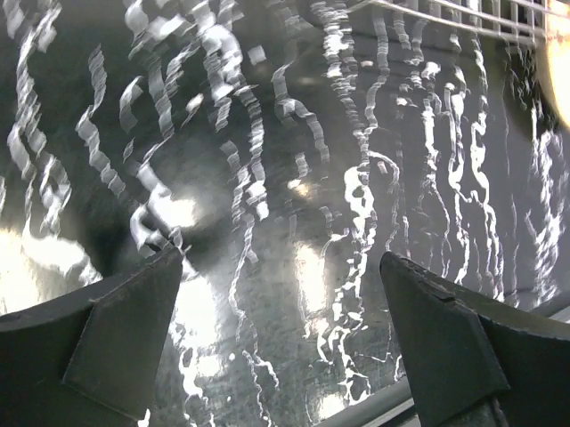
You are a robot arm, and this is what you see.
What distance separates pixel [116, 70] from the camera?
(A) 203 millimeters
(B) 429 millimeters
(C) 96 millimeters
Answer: (A)
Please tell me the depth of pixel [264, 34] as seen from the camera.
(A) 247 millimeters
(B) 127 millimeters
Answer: (A)
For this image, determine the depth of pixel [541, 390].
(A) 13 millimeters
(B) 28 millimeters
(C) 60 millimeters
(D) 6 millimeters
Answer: (C)
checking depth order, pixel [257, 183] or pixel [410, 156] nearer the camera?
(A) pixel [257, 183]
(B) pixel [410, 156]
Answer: (A)
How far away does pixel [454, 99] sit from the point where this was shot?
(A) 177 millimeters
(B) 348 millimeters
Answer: (B)
